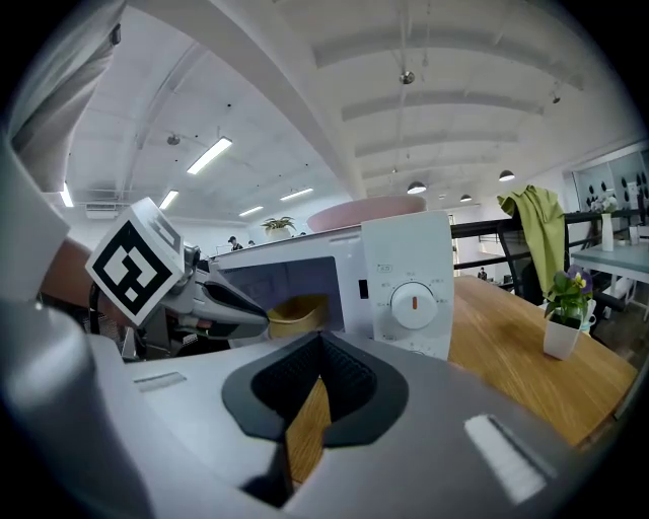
The vector from the point at <230, 274> to the microwave @ <406, 269> has a length of 362 mm.
The distance from the camera to the container @ <293, 315> is 409 mm.
Looking through the camera, the microwave @ <406, 269> is about 125 mm away.
Between the point at <249, 190> and the point at <230, 274>, the more distant from the lens is the point at <249, 190>.
The point at <255, 347> appears at a camera distance of 75 mm.
The front-to-back separation from the point at <356, 319> back to the point at <294, 162> is 3511 mm.
The range from the camera to the point at <192, 281> is 132 mm.
